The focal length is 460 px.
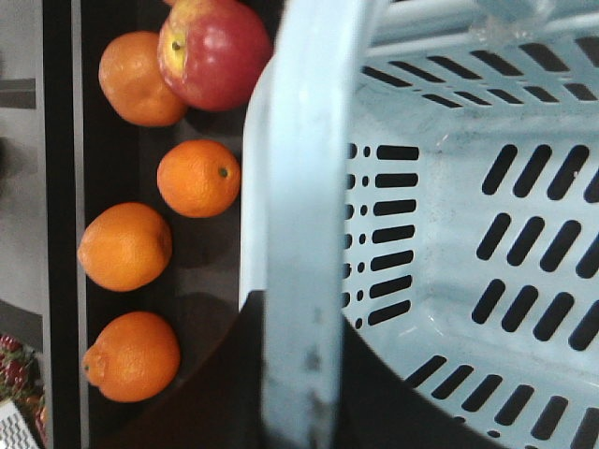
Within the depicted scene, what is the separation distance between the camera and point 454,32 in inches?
5.94

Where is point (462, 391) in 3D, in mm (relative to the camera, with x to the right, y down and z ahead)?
(97, 104, 260)

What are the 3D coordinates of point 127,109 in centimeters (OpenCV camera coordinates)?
(-15.2, -9.1, 43.8)

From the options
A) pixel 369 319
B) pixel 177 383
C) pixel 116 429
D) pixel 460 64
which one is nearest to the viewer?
pixel 460 64

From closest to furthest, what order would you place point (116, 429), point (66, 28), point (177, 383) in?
point (177, 383) < point (116, 429) < point (66, 28)

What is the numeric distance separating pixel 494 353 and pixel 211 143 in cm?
27.4

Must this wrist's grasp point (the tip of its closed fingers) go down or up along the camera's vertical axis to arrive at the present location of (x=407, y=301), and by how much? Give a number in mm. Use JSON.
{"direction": "down", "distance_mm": 33}

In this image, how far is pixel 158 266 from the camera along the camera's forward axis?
48.3 cm

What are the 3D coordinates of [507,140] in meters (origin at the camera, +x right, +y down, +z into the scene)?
(0.128, -0.038, 0.273)

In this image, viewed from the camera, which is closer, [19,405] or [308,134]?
[308,134]

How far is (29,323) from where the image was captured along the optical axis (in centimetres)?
79.5

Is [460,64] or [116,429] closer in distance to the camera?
[460,64]

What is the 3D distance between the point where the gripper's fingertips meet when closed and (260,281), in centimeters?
7.4

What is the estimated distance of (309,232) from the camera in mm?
73

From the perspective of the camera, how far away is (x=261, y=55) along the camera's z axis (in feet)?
1.19

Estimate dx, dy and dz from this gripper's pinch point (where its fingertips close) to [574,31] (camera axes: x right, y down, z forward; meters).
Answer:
(0.084, -0.082, 0.017)

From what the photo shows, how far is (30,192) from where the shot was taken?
0.80m

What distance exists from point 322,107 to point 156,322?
48.3 centimetres

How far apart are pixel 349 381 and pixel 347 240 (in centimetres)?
19.1

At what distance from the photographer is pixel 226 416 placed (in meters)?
0.07

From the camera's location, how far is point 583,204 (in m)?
0.25

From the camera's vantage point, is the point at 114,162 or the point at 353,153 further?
the point at 114,162

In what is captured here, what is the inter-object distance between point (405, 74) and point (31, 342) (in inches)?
30.21

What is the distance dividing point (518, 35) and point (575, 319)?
0.593ft

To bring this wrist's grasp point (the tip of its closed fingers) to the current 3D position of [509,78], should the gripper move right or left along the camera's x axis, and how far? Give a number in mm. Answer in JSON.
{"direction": "right", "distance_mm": 93}

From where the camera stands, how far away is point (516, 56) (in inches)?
6.56

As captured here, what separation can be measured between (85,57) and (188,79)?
216 mm
